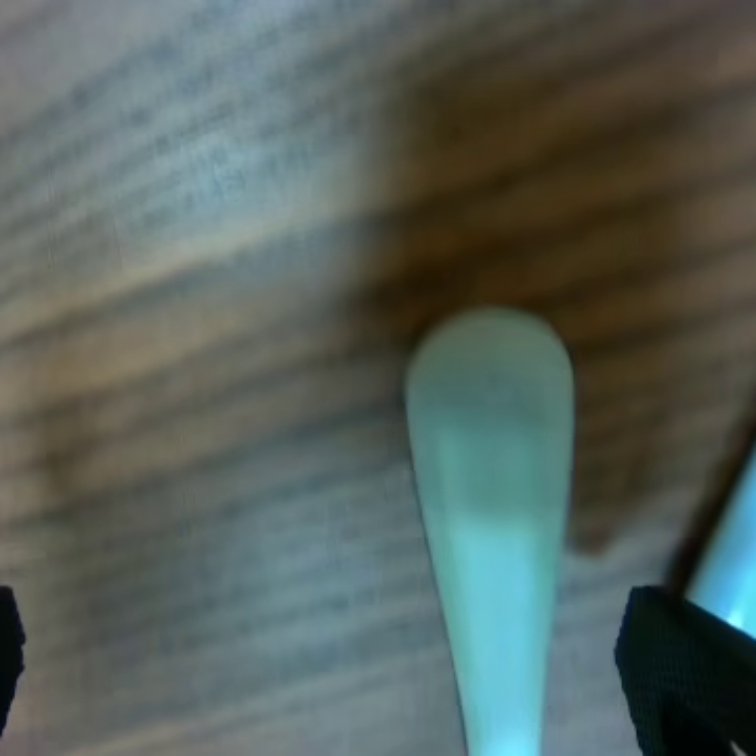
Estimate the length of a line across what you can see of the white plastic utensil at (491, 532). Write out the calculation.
Real span ~ 2.0 cm
Opposite edges: (427, 532), (561, 532)
Apparent span = 561 - 427 = 134 px
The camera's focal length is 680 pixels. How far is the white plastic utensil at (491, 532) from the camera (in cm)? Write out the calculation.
Distance = focal length * real span / apparent span = 680 * 2.0 / 134 = 10.1 cm
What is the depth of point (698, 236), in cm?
8.7
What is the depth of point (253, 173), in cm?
8.9
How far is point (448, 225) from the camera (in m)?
0.089
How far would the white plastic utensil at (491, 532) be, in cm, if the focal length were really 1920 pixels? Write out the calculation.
Distance = focal length * real span / apparent span = 1920 * 2.0 / 134 = 28.7 cm
